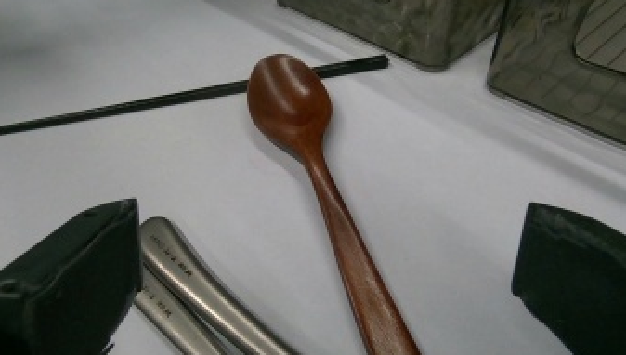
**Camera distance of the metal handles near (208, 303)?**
About 14.3 cm.

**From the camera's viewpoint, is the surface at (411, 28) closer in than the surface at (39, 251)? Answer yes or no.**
No.

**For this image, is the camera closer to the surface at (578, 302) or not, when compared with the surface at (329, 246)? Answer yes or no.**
Yes.

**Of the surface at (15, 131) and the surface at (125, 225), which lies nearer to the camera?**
The surface at (125, 225).

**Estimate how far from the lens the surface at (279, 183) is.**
About 18.6 cm.

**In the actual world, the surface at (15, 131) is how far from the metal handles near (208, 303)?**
About 18.8 cm.

